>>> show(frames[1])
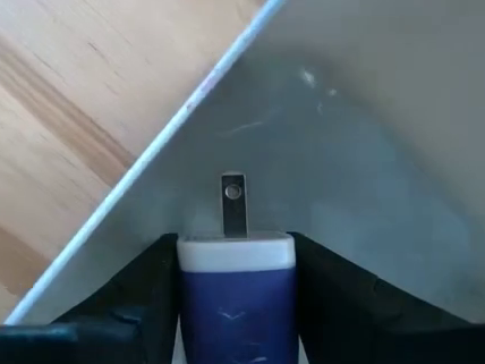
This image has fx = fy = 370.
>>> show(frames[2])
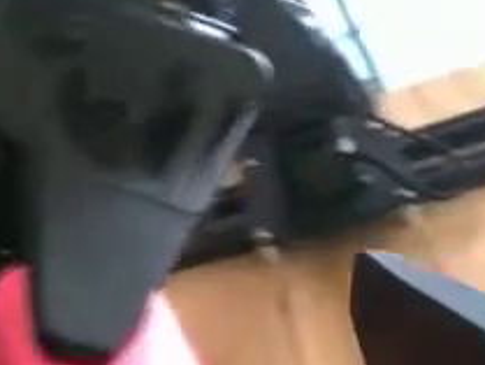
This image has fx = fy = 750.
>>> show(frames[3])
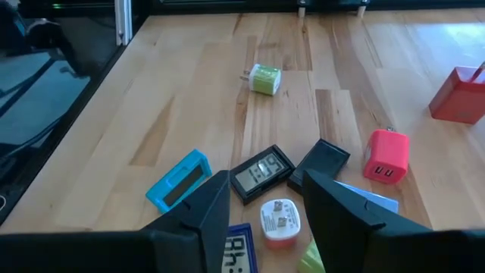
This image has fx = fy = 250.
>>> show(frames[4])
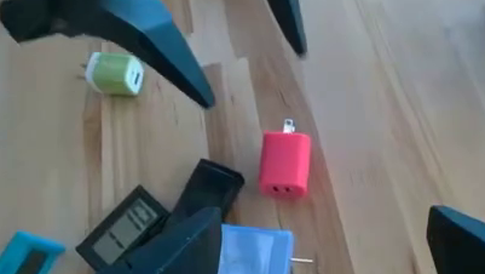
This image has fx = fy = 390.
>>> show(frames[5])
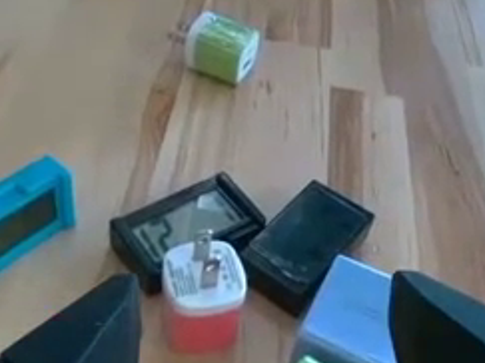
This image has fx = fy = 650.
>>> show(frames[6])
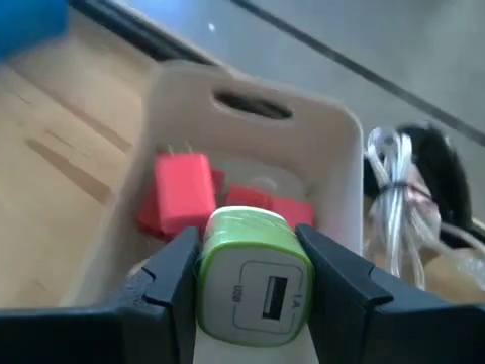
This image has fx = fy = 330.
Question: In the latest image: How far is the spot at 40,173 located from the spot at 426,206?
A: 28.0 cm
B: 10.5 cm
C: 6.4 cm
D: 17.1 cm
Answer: A

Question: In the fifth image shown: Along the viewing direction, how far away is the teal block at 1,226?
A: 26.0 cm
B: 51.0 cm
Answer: A

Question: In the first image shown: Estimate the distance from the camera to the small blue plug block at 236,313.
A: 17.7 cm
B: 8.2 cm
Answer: B

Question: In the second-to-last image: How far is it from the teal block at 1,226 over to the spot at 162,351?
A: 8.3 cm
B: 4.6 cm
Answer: A

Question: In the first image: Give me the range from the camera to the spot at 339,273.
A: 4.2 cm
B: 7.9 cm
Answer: B

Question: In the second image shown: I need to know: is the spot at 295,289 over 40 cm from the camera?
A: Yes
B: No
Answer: A

